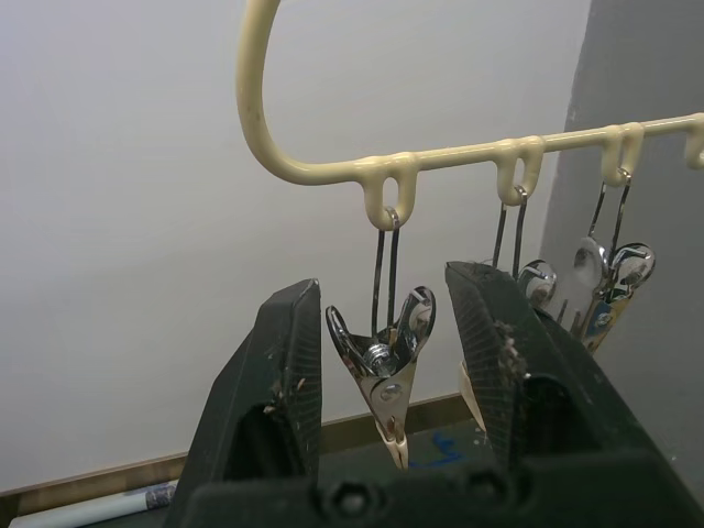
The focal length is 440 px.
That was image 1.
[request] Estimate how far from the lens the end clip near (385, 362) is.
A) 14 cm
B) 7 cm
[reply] A
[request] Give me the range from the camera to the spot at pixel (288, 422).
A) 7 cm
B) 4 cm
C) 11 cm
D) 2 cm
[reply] A
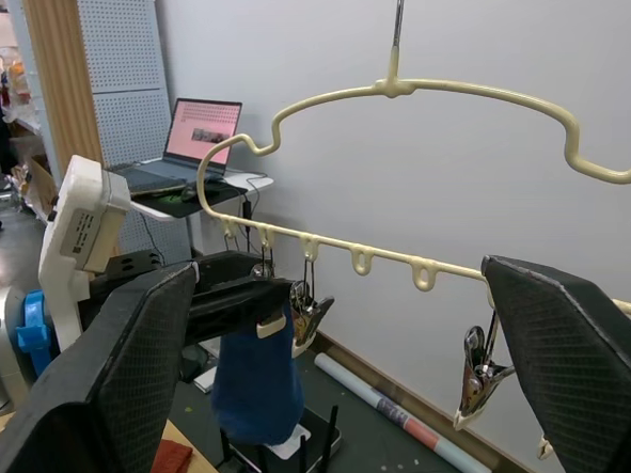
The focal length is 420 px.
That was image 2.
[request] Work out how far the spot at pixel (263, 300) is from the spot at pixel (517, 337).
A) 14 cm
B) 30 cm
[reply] A
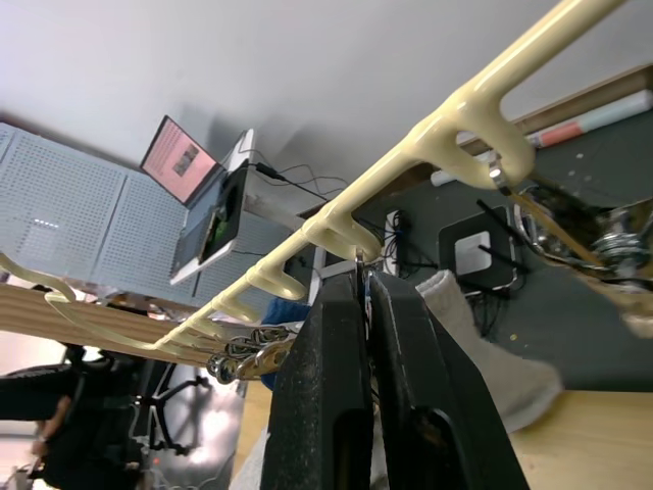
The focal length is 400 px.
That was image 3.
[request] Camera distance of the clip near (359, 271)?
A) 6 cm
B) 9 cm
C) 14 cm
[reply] B
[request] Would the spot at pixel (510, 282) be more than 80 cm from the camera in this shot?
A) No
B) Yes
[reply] B
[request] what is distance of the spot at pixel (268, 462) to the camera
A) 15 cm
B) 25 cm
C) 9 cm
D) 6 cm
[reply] D
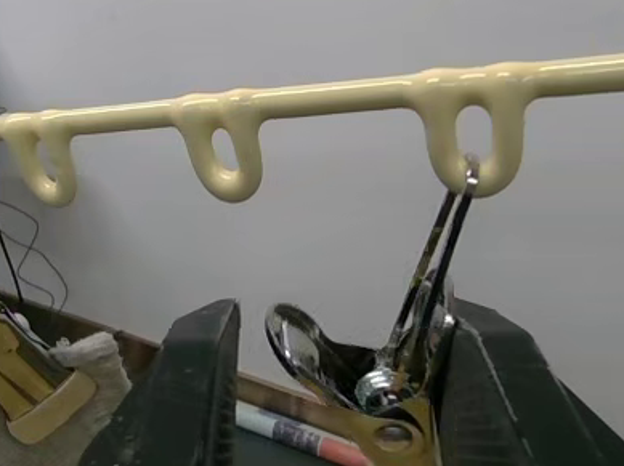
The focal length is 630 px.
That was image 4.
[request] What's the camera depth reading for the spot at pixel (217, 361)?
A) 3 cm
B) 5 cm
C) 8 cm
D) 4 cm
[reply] C
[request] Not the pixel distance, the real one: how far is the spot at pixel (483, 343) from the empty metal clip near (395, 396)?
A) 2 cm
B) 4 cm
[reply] A
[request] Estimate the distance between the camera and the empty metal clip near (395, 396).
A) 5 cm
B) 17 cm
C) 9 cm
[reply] C
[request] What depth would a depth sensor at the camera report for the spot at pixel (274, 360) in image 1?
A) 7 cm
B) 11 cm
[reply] A
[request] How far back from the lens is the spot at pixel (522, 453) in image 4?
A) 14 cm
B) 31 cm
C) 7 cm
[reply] C
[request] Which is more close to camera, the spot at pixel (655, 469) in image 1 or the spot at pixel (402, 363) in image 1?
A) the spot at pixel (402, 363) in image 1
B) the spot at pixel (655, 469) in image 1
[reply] B
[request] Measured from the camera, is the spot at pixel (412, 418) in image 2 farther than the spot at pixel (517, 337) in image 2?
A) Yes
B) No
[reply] A
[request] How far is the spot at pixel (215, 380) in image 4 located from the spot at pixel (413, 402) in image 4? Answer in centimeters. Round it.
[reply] 3 cm.
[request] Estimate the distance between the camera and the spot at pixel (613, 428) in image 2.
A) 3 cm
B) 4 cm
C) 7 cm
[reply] C
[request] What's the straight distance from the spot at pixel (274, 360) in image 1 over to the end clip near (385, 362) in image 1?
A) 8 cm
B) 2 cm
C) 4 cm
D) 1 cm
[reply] A
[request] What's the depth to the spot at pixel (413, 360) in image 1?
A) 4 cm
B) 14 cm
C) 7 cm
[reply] B
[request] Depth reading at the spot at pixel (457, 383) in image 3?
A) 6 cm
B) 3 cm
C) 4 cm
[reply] A
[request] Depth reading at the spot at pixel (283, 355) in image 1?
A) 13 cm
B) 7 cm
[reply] B
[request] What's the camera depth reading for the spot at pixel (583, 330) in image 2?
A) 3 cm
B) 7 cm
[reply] B
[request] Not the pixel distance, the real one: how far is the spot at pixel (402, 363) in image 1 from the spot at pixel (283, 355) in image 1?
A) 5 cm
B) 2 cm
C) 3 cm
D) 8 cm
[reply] D
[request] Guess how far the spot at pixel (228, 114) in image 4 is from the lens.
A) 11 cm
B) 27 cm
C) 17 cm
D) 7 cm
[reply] A
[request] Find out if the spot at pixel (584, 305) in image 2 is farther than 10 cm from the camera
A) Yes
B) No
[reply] B
